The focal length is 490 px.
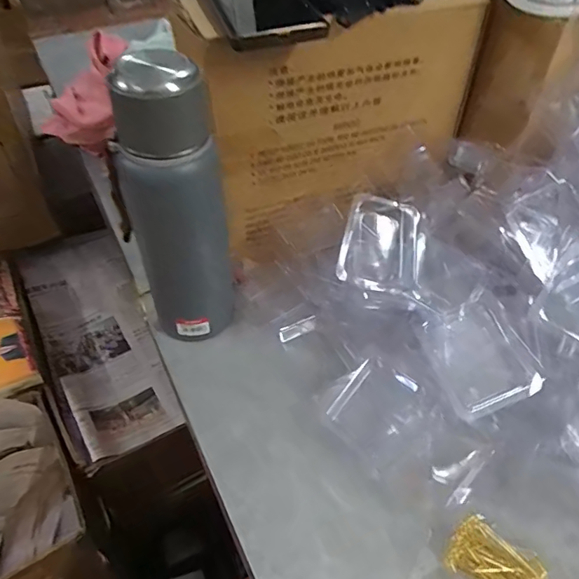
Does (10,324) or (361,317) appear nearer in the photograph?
(361,317)

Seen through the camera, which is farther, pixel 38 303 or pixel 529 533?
pixel 38 303

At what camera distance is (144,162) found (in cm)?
36.7

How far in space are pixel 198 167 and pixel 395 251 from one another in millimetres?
217

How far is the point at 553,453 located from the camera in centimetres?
43.4

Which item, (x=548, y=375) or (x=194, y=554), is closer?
(x=548, y=375)

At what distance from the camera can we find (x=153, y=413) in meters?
0.866

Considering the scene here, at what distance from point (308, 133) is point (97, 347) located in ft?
2.222

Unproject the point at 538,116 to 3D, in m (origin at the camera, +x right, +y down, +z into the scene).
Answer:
(0.251, -0.174, 0.497)

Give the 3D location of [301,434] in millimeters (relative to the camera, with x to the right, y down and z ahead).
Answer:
(12, 136, 463)

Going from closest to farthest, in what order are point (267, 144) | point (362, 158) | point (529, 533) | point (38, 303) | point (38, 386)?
point (529, 533) < point (267, 144) < point (362, 158) < point (38, 386) < point (38, 303)

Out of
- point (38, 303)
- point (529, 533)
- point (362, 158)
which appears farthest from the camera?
point (38, 303)

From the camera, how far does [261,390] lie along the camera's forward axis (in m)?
0.497

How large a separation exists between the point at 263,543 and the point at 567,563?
24.3cm

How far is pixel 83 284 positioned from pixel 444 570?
97.2 cm

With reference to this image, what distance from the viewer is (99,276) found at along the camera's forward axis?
44.09 inches

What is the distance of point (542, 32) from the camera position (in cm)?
45.2

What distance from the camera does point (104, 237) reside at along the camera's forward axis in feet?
3.642

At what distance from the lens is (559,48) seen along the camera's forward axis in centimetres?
45.2

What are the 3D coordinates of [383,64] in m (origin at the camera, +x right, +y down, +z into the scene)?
(0.089, -0.215, 0.470)

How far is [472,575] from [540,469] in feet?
0.374

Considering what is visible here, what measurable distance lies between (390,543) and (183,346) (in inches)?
10.74

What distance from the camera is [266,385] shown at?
499 mm
